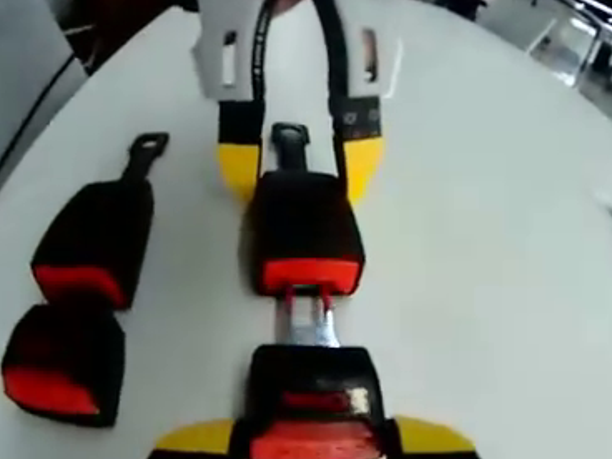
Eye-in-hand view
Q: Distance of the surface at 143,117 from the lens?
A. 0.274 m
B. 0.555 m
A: A
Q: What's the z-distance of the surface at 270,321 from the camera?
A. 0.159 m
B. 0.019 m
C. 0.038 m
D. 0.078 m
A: A
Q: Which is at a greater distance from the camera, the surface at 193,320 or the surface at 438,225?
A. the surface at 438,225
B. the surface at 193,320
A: A
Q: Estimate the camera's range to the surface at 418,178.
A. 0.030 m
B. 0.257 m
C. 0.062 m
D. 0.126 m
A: B
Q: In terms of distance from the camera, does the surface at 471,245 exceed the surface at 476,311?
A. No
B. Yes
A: B
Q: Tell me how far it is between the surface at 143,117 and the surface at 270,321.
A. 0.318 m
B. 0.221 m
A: B
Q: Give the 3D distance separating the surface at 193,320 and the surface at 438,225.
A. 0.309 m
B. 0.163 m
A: B
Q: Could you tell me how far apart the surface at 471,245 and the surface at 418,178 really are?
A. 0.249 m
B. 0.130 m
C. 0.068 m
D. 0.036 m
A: C
